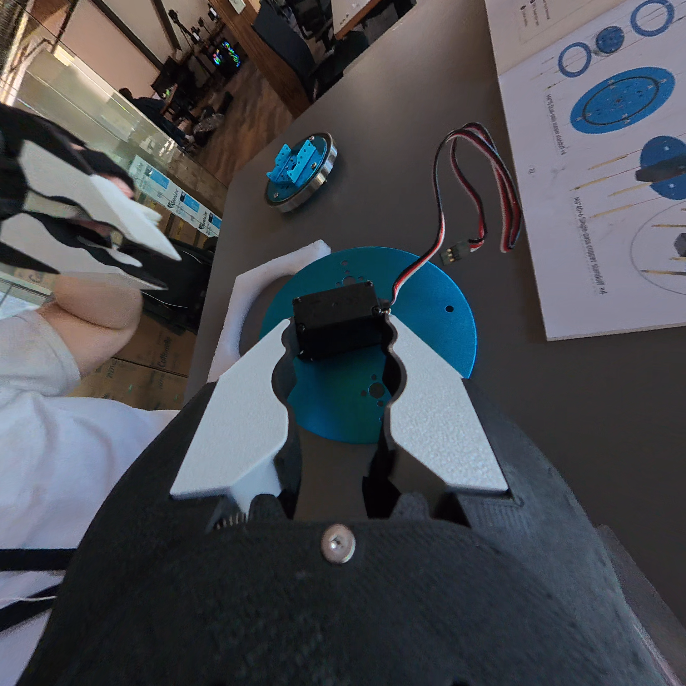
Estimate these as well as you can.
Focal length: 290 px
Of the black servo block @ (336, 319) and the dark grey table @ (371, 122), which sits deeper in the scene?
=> The dark grey table.
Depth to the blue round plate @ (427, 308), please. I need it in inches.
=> About 6.1 in.
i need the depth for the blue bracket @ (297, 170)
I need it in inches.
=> About 11.2 in.
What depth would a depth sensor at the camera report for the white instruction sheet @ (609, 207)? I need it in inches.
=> About 5.4 in.
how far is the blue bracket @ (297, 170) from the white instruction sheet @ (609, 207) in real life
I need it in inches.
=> About 9.9 in.
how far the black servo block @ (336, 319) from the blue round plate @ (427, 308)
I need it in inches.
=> About 2.2 in.
